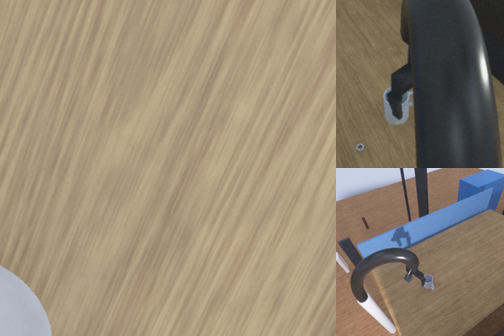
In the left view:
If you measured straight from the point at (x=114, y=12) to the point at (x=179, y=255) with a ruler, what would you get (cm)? 8.6 cm
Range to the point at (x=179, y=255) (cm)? 27.4 cm
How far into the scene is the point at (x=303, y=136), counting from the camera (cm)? 26.9 cm
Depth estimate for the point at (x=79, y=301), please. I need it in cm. 27.4 cm
